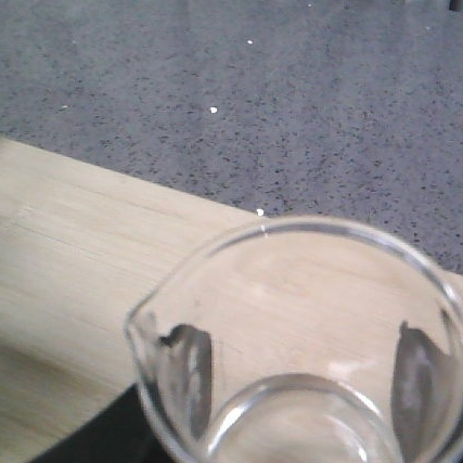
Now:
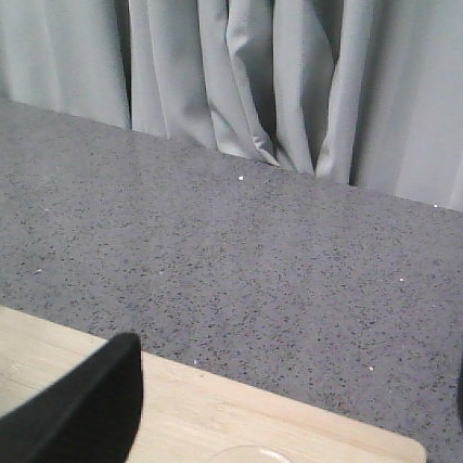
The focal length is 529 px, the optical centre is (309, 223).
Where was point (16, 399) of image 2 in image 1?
[25, 248]
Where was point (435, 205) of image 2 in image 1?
out of view
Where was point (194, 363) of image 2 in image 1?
[259, 213]
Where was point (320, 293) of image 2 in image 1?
[420, 133]
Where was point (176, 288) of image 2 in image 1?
[232, 128]
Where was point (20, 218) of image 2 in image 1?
[43, 51]
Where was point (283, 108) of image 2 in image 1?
out of view
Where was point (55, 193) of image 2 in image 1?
[85, 25]
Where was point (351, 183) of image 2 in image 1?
[453, 8]
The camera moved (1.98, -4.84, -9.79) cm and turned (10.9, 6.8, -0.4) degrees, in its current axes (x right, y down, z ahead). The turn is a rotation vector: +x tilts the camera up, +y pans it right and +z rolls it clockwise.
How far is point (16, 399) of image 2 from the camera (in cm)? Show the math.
Same point in image 1: (25, 248)
Lens distortion: small
Corrected for the turn = (25, 248) rotated by (-10.9, -6.8, 0.4) degrees = (-72, 355)
Disparity in x = -72 - 16 = -88 px
Pixels from centre = -72 - 309 = -381 px
Depth = (focal length * move right - pixels from centre * move ahead) / disparity = (529 * 1.98 - (-381) * (-9.79)) / (-88) = (1047.42 - 3729.99) / (-88) = -2682.57 / (-88) = 30.5 cm
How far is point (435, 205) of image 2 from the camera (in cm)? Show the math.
Same point in image 1: out of view, so can't triangulate
Depth ≈ 58.4 cm
